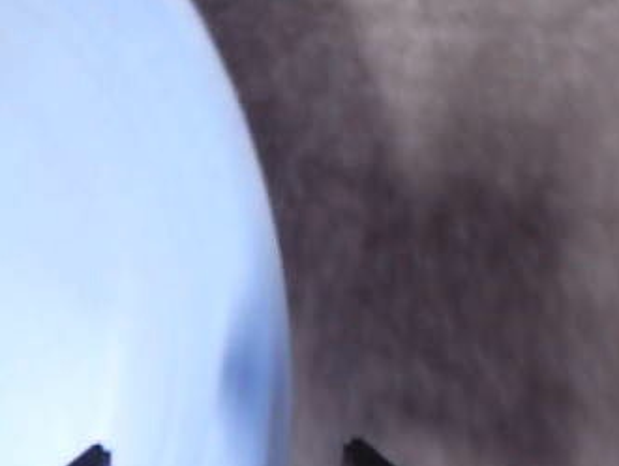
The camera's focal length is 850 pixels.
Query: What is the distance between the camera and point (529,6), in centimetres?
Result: Approximately 12.7 cm.
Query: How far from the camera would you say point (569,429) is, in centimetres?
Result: Around 12.6 cm.
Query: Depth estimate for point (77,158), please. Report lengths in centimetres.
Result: 15.3 cm or so.
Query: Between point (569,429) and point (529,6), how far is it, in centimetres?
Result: Best guess: 6.1 cm.
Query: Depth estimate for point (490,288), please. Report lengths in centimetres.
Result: Estimated at 12.9 cm.
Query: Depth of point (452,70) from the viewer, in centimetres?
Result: Around 13.0 cm.
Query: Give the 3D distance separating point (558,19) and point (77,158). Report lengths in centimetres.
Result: It comes to 8.3 cm.
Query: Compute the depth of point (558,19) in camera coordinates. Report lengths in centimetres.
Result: It's roughly 12.5 cm from the lens.
